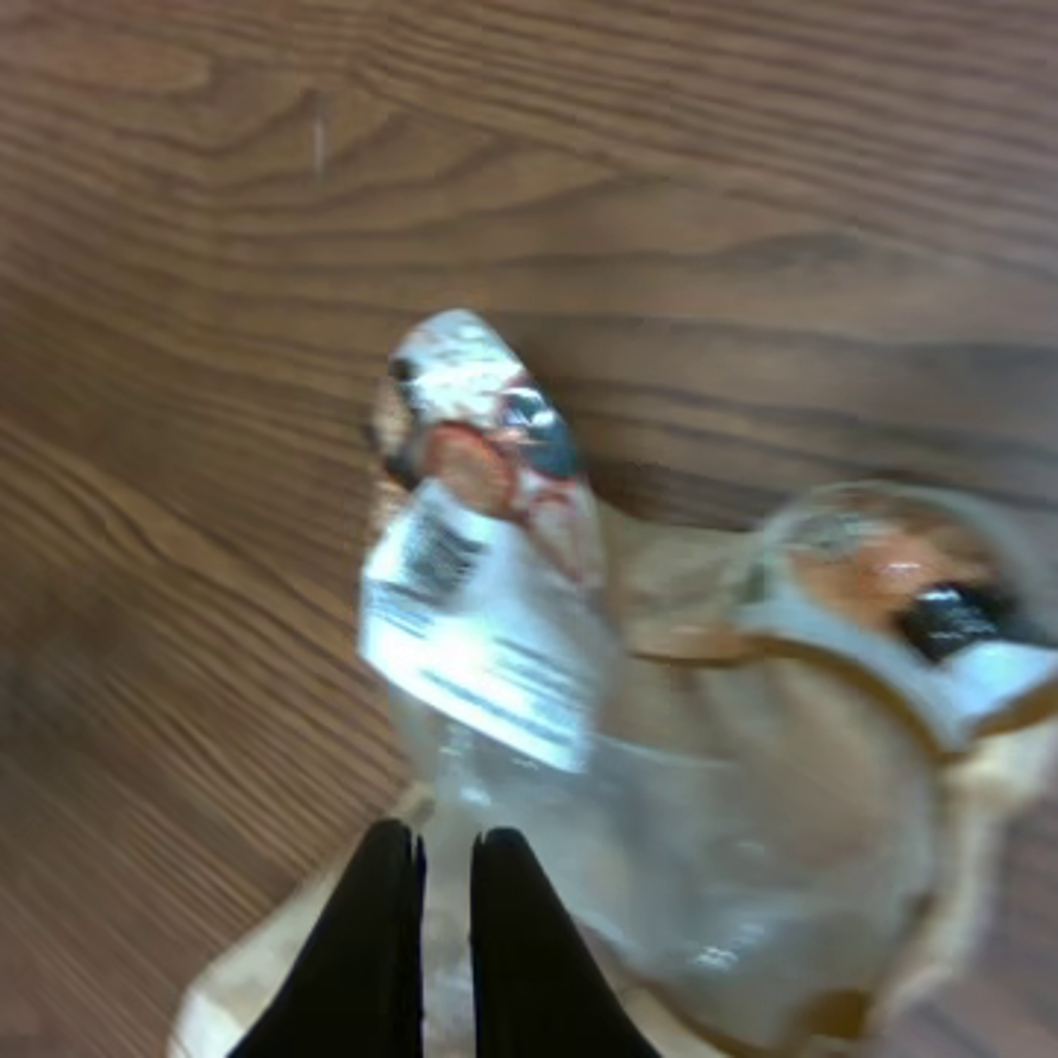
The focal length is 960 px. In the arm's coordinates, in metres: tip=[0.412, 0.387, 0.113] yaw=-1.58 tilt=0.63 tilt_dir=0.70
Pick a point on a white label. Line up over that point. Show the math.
White label: at (483, 618)
Where the gripper would land: (690, 727)
Gap right in the image ~ -0.027 m
Gap up in the image ~ 0.022 m
Image right, in the arm's axes = (cos(yaw), sin(yaw)) = (cos(-1.58), sin(-1.58)) = (-0.009, -1.000)
Image up, in the arm's axes = (-sin(yaw), cos(yaw)) = (1.000, -0.009)
Move = gap right * image right + gap up * image up = -0.027 * (-0.009, -1.000) + 0.022 * (1.000, -0.009) = (0.022, 0.027) m
New position = tip + move = (0.412, 0.387) + (0.022, 0.027) = (0.434, 0.414) m
Distance to move = sqrt(0.022**2 + 0.027**2) = 0.035 m
Lined up before the move (within 0.02 m)? 0.035 >= 0.02, so no
